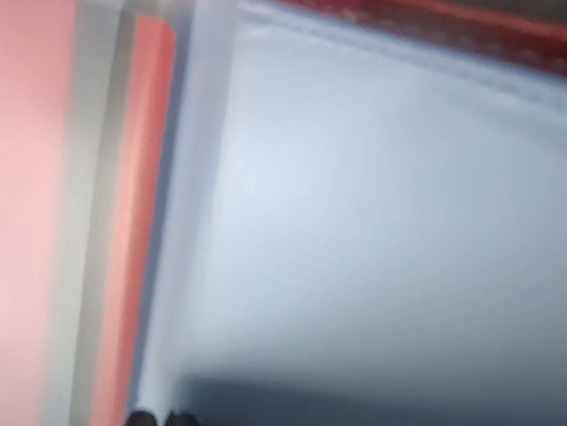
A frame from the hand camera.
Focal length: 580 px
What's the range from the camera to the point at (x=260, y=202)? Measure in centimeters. About 8.3 cm.
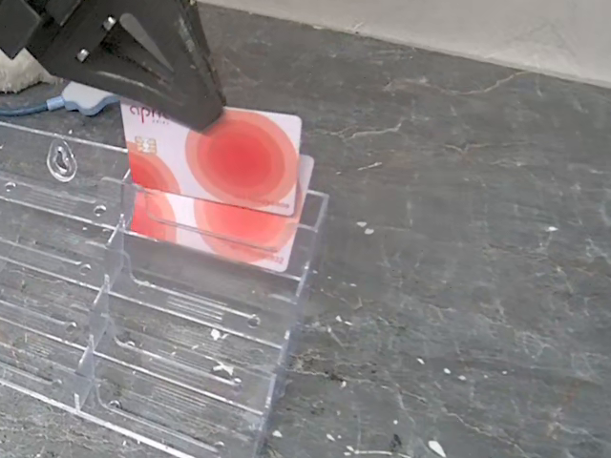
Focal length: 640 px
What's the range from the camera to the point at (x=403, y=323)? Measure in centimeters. About 41.8 cm.
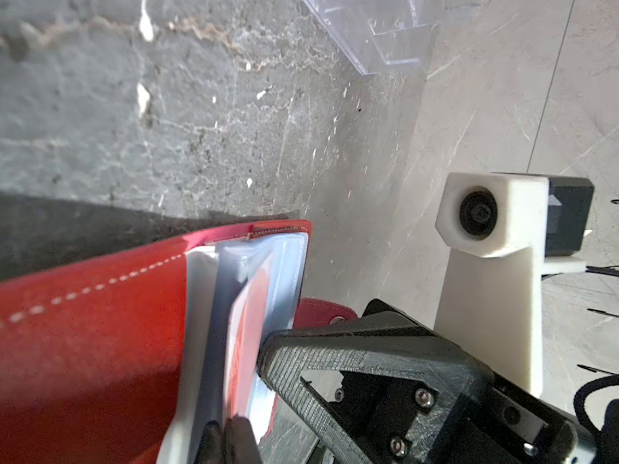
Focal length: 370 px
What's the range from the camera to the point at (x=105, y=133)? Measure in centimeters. About 6.0 cm.
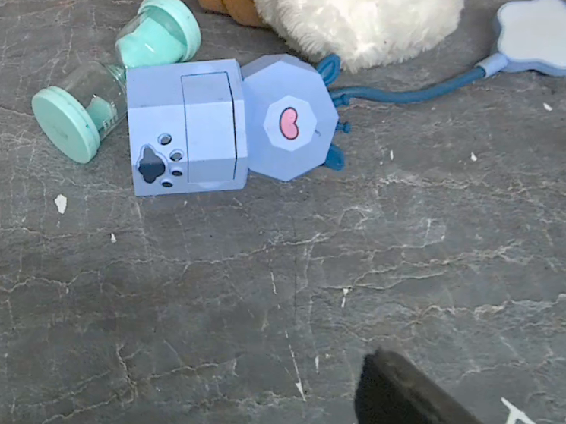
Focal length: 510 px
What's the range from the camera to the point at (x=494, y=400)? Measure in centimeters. About 24.9 cm.
